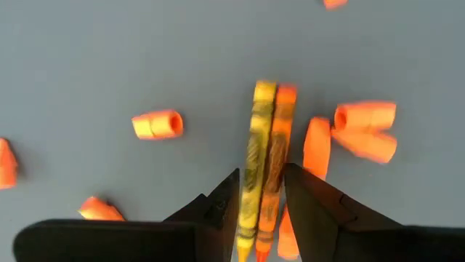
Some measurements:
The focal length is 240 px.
Prompt: Suppose the orange stub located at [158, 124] stays put and the yellow crayon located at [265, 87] is blown away from it. Would the yellow crayon drift to the right in the photo?
a: no b: yes
Response: b: yes

Prompt: If this photo were flipped left to right, which half would the orange stub appear in, right or left?
a: right b: left
Response: a: right

